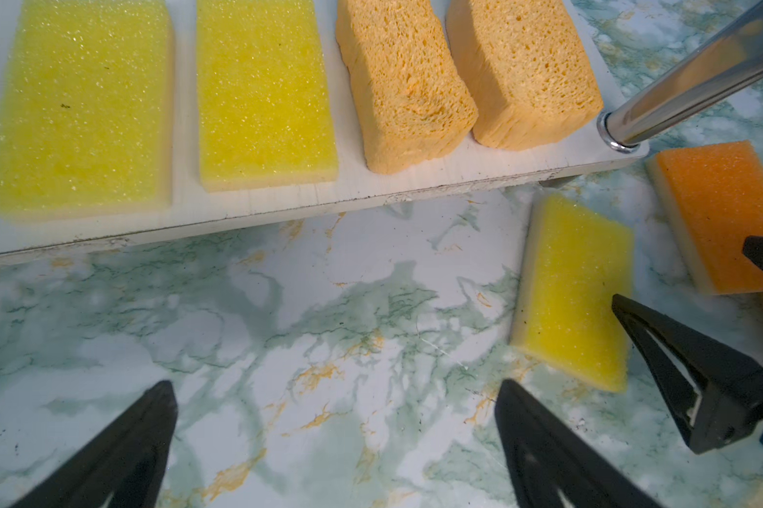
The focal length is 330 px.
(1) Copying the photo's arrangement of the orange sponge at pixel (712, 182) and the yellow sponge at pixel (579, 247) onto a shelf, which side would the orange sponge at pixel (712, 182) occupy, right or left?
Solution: right
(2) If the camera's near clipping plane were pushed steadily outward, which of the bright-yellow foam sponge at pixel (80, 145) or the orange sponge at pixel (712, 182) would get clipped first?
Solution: the bright-yellow foam sponge
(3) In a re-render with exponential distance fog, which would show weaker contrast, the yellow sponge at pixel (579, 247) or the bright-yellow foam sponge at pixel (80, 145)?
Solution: the yellow sponge
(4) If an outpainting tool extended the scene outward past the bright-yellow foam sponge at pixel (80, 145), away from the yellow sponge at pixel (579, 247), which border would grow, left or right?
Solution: left
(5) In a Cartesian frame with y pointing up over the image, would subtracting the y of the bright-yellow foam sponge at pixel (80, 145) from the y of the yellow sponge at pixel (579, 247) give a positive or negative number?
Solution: negative
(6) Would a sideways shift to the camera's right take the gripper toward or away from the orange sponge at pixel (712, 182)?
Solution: toward
